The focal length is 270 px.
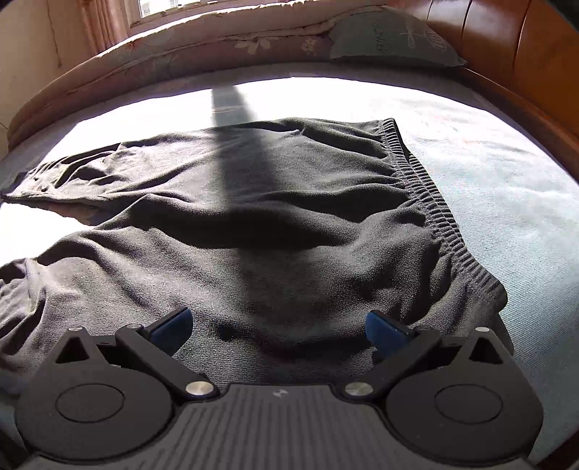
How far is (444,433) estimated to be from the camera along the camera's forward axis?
1.51 inches

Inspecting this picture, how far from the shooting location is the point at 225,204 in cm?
22.6

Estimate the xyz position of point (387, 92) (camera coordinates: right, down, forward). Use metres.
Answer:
(0.220, -0.328, 0.467)

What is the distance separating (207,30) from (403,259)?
37.56 inches

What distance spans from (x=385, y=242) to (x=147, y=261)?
192 millimetres

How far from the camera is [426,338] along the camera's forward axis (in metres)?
0.073

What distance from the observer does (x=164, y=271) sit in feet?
0.660

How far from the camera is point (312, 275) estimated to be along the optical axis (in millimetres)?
189

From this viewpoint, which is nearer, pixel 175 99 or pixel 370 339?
pixel 370 339

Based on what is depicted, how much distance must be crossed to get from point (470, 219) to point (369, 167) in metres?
0.115

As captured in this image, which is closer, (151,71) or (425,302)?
(425,302)

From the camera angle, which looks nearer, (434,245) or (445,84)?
(434,245)

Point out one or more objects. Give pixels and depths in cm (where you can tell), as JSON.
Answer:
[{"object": "rolled quilt", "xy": [180, 54], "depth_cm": 70.6}, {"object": "pillow", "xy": [391, 39], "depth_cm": 57.0}, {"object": "window", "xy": [216, 5]}, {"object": "wooden headboard", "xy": [507, 47]}]

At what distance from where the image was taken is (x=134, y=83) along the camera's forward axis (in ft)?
2.443

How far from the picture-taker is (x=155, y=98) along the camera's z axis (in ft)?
1.899

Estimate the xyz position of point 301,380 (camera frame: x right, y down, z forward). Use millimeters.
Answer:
(11, 75, 141)

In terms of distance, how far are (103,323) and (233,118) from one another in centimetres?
35.4

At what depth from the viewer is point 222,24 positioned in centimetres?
65.5
